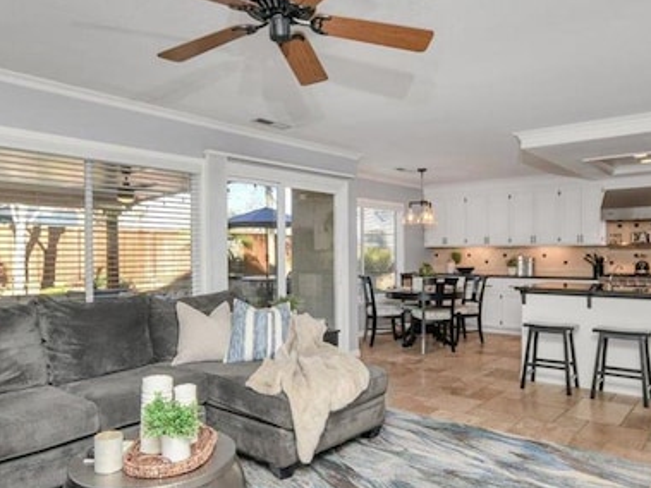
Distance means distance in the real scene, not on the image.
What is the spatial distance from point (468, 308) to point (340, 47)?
507 cm

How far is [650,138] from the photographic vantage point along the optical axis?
484 cm

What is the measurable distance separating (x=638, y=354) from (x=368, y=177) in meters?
4.68

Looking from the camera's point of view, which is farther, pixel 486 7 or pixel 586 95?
pixel 586 95

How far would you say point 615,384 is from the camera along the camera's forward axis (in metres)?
4.75

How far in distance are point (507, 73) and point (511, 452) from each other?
2.57m

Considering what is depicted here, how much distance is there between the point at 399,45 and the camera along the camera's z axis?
2.25m

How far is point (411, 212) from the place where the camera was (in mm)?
7597

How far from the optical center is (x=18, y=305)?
11.6 feet

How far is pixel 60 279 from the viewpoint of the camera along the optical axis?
162 inches

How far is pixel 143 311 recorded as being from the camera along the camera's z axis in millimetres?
3997

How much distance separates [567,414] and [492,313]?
4.55 meters

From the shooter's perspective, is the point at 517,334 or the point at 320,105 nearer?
the point at 320,105

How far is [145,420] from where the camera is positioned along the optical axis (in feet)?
7.30

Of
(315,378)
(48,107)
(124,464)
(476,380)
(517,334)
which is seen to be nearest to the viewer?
(124,464)

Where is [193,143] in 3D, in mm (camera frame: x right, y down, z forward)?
(-1199, -917, 4925)

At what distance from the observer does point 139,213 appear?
15.0ft

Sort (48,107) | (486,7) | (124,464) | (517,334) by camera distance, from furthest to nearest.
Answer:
(517,334) → (48,107) → (486,7) → (124,464)

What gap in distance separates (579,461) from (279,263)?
3.53 metres

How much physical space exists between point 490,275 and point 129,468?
24.7 feet

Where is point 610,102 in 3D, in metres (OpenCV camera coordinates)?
(2.35, -1.16, 4.22)

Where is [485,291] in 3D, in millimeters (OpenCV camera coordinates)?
(2702, 798, 8682)

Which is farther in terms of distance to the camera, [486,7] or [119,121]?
[119,121]
